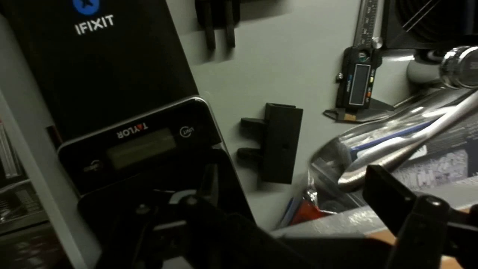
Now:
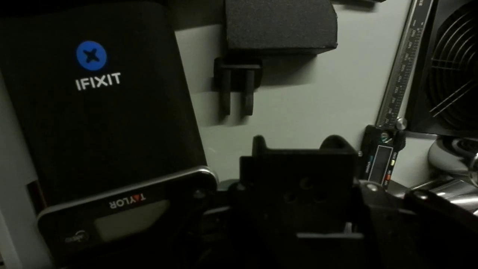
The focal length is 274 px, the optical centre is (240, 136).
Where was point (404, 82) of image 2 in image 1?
[375, 1]
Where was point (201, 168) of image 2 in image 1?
[194, 96]
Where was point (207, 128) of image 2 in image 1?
[198, 66]
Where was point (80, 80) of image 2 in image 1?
[78, 24]
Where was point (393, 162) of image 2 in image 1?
[371, 79]
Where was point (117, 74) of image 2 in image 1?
[110, 17]
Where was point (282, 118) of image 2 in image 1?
[265, 49]
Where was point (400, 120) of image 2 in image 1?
[375, 39]
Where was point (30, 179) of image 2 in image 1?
[48, 123]
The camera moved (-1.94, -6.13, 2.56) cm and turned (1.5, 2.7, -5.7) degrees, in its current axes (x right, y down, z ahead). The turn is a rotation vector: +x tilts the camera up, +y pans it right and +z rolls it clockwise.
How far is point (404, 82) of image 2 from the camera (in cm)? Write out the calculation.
Same point in image 1: (375, 1)
Lens distortion: small
Without the rotation = (375, 1) rotated by (-1.5, -2.7, 5.7) degrees = (370, 26)
Shift in y = 26 - 82 = -56 px
Pixels from centre = 26 - 136 = -110 px
Depth = (focal length * move down - pixels from centre * move ahead) / shift = (274 * (-6.13) - (-110) * 2.56) / (-56) = (-1679.62 - (-281.6)) / (-56) = -1398.02 / (-56) = 25.0 cm
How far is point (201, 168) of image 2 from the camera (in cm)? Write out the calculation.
Same point in image 1: (194, 96)
Lens distortion: small
Without the rotation = (194, 96) rotated by (-1.5, -2.7, 5.7) degrees = (185, 98)
Shift in y = 98 - 168 = -70 px
Pixels from centre = 98 - 136 = -38 px
Depth = (focal length * move down - pixels from centre * move ahead) / shift = (274 * (-6.13) - (-38) * 2.56) / (-70) = (-1679.62 - (-97.28)) / (-70) = -1582.34 / (-70) = 22.6 cm
